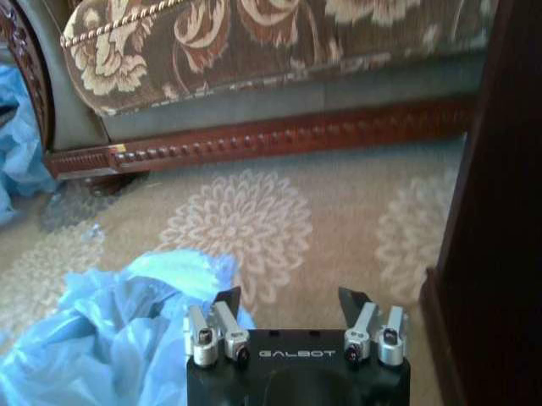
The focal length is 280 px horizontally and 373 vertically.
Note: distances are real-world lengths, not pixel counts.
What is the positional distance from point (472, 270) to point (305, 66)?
0.425m

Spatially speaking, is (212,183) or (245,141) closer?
(245,141)

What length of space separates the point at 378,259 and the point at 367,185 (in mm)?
206

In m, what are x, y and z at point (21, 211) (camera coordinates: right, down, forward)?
(-0.939, 0.009, 1.020)

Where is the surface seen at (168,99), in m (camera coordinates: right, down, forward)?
(-0.262, -0.204, 0.682)

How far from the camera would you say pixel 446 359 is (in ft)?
1.380

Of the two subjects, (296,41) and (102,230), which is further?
(102,230)

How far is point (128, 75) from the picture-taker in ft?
2.161

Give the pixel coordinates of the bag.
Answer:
(111,339)

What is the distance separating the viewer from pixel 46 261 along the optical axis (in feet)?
2.696

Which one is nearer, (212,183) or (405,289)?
(405,289)

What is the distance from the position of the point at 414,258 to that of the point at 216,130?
574 mm

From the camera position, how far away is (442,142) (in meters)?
0.837

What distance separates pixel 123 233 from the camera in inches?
33.57

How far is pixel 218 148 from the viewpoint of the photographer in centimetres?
81.7

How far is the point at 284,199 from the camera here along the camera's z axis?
81.5cm

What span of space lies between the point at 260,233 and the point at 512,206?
522 millimetres

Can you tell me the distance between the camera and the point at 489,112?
341 millimetres
